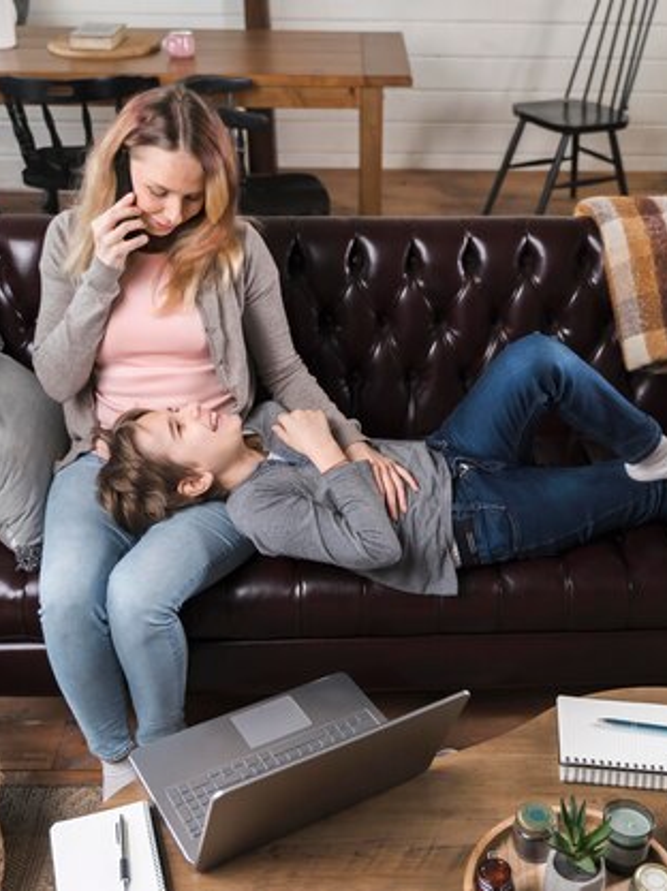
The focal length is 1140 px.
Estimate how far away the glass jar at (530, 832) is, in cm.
140.5
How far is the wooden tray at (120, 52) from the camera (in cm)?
382.8
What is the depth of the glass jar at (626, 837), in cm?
139.6
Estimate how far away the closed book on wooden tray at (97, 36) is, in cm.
378.5
